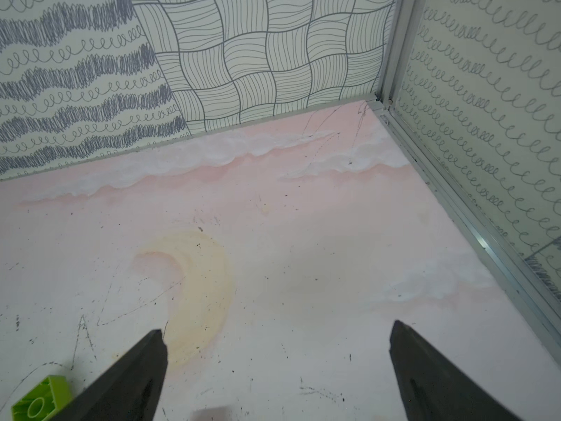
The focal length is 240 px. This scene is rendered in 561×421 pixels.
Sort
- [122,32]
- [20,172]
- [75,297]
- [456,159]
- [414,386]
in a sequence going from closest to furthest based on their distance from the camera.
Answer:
[414,386] < [75,297] < [122,32] < [456,159] < [20,172]

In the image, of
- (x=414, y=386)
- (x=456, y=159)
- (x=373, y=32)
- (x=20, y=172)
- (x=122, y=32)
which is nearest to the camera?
(x=414, y=386)

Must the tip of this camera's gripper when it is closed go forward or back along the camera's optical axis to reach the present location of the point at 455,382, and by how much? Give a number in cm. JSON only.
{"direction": "back", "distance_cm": 2.8}

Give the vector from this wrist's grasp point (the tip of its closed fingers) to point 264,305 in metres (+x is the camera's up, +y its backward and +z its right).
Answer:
(-0.045, -0.157, -0.016)

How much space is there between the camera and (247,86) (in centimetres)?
40.7

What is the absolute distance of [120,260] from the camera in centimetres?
29.9

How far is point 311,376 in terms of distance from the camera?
0.709 ft

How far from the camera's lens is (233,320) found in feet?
0.813

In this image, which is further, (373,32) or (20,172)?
(20,172)

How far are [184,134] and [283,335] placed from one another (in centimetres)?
37.8

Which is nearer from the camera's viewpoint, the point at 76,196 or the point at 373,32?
the point at 76,196

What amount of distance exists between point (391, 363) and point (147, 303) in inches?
10.09

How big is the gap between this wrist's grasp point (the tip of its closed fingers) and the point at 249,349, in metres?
0.159

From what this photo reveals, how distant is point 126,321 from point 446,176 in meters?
0.444

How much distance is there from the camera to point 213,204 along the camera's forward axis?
1.101 feet

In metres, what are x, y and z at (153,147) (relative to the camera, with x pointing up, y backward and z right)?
(0.108, -0.425, -0.234)

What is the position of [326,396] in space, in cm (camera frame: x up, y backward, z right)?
(-15.0, -20.8, 3.9)

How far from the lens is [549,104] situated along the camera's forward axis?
23.8 centimetres

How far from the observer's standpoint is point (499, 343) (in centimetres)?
21.7

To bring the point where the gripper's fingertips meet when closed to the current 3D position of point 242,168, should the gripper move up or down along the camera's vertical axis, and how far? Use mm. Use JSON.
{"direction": "up", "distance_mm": 111}

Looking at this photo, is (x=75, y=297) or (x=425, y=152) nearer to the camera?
(x=75, y=297)

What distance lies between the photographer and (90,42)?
316mm

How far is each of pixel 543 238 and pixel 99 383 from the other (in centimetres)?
40.4

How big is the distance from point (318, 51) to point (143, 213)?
14.58 inches

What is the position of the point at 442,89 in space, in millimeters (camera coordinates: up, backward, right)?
(170, -357, 245)

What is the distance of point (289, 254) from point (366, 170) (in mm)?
167

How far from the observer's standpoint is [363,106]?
0.427 m
